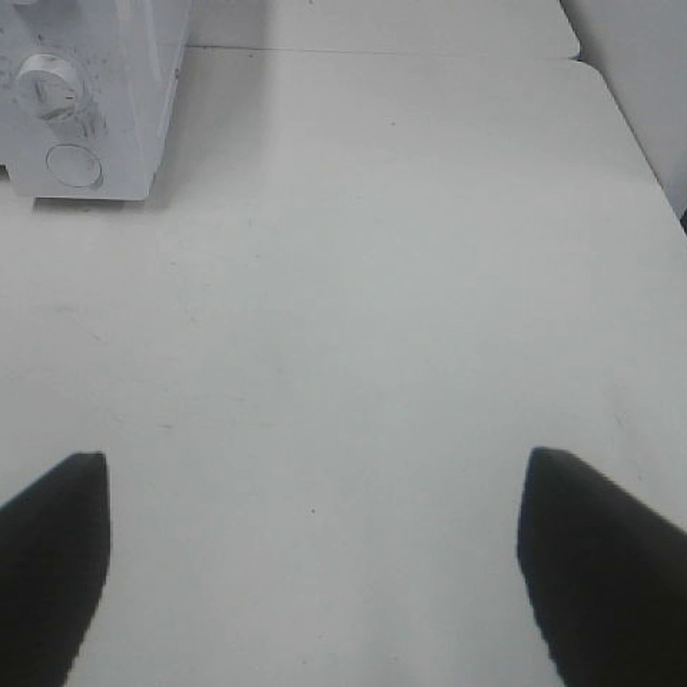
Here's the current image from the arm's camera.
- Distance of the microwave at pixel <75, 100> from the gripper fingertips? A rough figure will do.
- about 38 centimeters
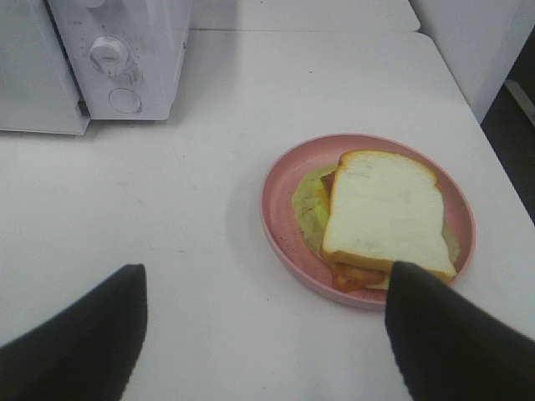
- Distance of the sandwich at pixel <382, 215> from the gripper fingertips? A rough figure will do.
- about 28 centimeters
